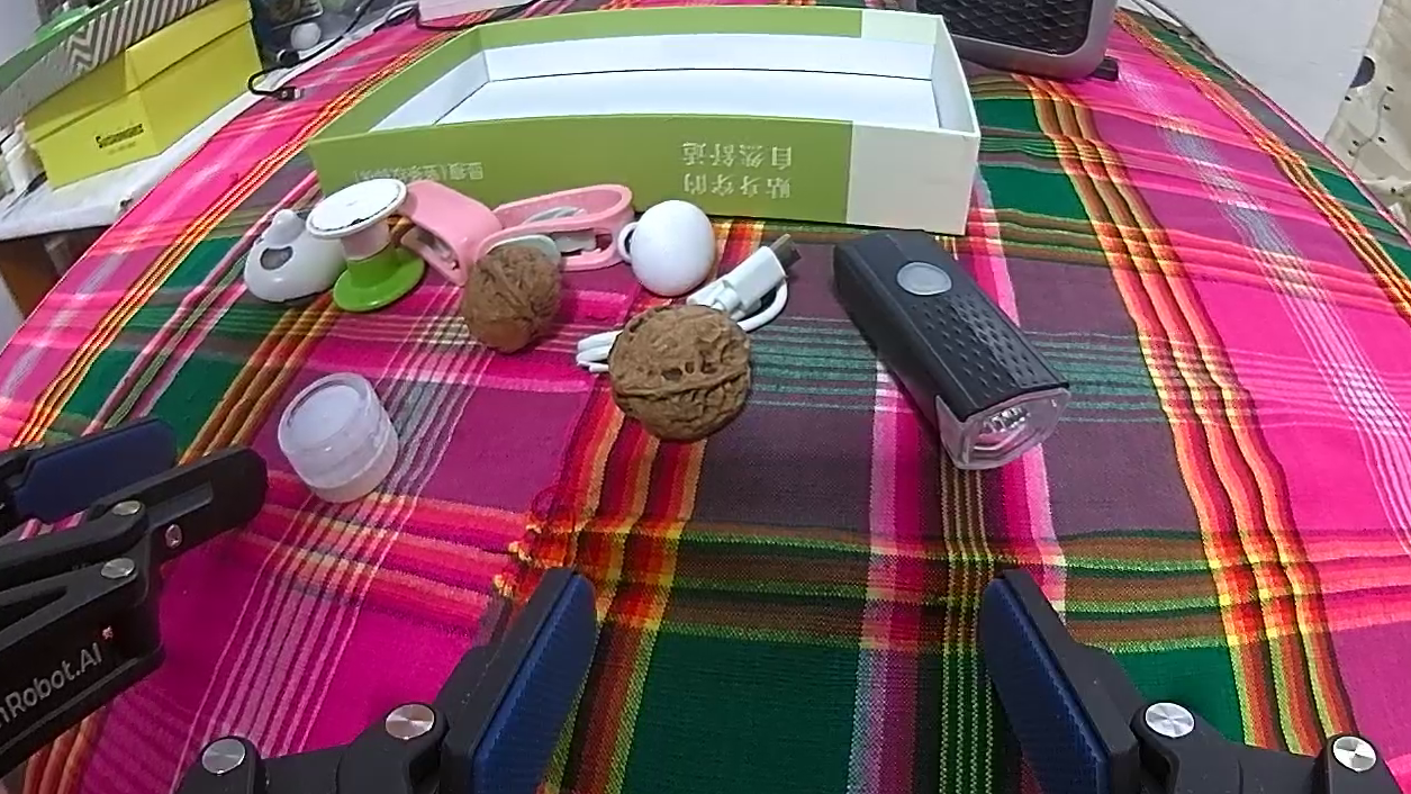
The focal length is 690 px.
the on-screen vertical direction for getting the walnut to the white ball is up
For the walnut at pixel [681, 372] to end up where the black torch at pixel [951, 344] is, the camera-frame move is 5.5cm right, 0.6cm up and 0.4cm forward.
Left/right direction to push the black torch to the white ball: left.
